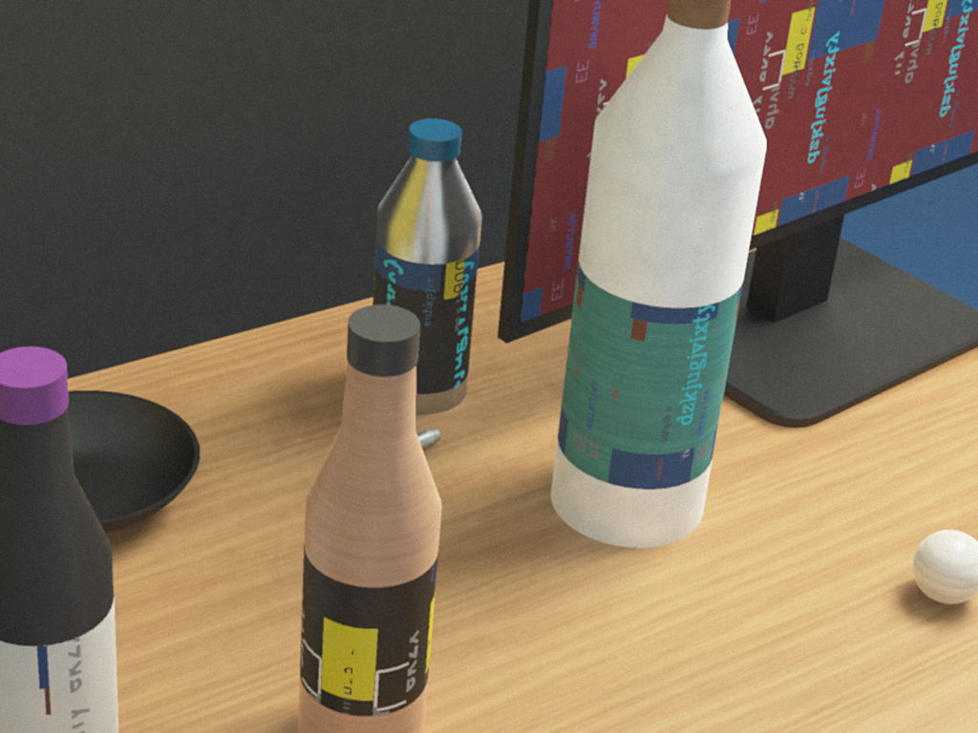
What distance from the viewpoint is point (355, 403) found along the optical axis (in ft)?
2.580

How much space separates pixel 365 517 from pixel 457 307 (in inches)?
12.84

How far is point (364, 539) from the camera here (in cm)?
80.2

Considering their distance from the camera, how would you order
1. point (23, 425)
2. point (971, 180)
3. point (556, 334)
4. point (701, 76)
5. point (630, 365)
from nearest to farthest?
point (23, 425), point (701, 76), point (630, 365), point (556, 334), point (971, 180)

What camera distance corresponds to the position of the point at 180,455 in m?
1.053

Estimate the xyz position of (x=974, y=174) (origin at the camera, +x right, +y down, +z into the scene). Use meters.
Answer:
(0.784, -0.310, 3.029)

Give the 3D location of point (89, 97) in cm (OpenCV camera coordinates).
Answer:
(-26.3, -17.7, 123.7)

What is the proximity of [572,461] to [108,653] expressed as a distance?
0.326 m

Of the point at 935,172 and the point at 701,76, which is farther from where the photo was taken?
the point at 935,172

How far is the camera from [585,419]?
101.6 centimetres

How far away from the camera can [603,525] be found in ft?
3.414

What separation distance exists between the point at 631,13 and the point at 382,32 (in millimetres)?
388

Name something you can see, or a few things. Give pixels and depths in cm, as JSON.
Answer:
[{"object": "ball", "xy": [947, 567], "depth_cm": 100.0}]

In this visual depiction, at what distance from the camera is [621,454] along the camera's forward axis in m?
1.013

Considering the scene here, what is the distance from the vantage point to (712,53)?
3.016 ft

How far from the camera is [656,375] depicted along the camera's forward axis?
0.984 metres

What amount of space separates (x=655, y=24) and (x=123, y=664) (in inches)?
17.23

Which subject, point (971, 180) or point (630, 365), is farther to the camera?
point (971, 180)
